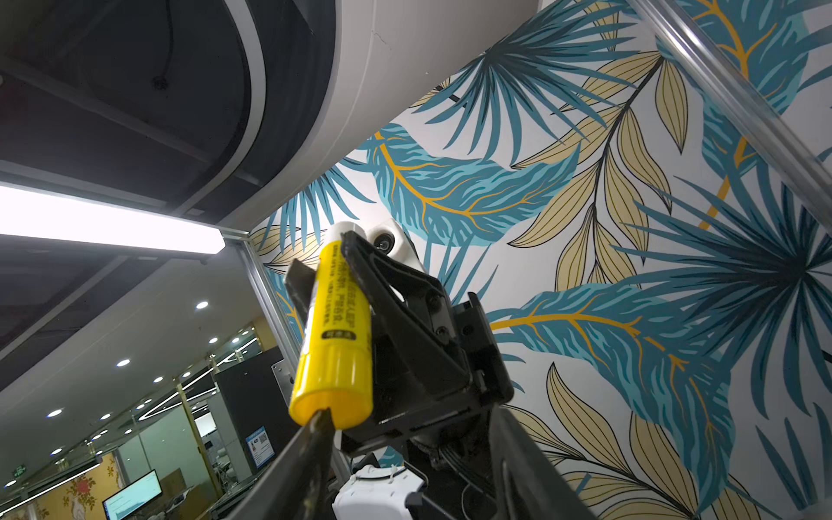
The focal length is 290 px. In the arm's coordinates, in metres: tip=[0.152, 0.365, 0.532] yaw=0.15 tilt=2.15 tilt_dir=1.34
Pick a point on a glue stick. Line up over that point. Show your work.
Glue stick: pixel (333, 381)
Where the gripper would land: (410, 422)
Error right in the picture ≈ -0.012 m
Error up in the picture ≈ -0.013 m, ignoring height (the point only appears above the landing spot because of the viewpoint)
Picture right, in the arm's axes = (cos(yaw), sin(yaw)) = (cos(0.15), sin(0.15)) = (0.989, 0.149)
Picture up, in the arm's axes = (-sin(yaw), cos(yaw)) = (-0.149, 0.989)
Move = error right × picture right + error up × picture up = -0.012 × (0.989, 0.149) + (-0.013) × (-0.149, 0.989) = (-0.010, -0.015) m
New position = tip + move = (0.152, 0.365) + (-0.010, -0.015) = (0.142, 0.350) m
Distance to move = √((-0.010)² + (-0.015)²) = 0.018 m
Lined up to begin with (within 0.02 m)? 0.018 < 0.02, so yes
